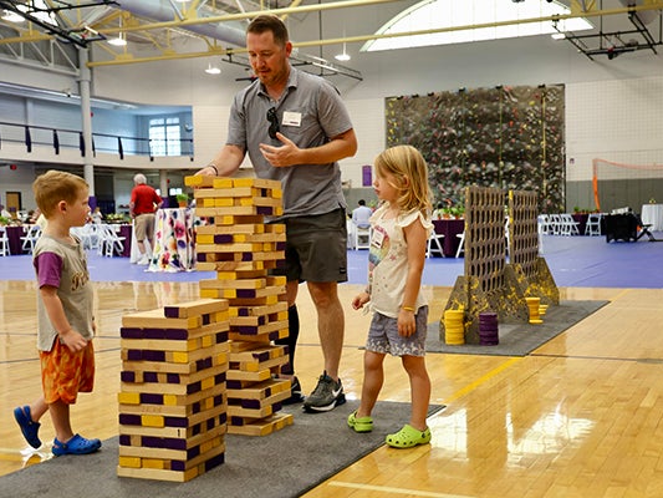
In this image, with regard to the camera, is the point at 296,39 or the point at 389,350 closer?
the point at 389,350

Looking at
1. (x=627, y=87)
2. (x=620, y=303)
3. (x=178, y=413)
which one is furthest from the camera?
(x=627, y=87)

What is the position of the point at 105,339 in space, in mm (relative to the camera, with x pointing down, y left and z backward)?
(668, 1677, -5891)

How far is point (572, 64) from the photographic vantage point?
24264mm

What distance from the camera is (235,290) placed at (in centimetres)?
322

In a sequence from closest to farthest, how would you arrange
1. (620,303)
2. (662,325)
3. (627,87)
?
(662,325), (620,303), (627,87)

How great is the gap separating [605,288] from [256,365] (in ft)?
21.4

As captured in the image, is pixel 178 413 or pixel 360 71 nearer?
pixel 178 413

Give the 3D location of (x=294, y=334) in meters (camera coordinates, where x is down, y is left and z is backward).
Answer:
(0.40, 0.18, -3.75)

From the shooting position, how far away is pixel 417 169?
120 inches

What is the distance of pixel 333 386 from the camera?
141 inches

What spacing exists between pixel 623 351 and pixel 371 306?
2.45m

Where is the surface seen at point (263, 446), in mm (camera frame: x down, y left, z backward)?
(743, 258, -2997)

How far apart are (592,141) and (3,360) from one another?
72.2 feet

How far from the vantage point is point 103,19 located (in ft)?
72.0

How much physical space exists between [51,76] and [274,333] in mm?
24926

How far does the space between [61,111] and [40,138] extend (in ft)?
5.23

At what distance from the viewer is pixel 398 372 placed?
4.42m

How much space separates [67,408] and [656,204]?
893 inches

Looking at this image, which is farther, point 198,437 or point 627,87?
point 627,87

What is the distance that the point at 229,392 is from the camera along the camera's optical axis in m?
3.19

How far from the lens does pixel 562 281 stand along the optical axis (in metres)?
9.64

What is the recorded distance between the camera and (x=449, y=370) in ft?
14.7
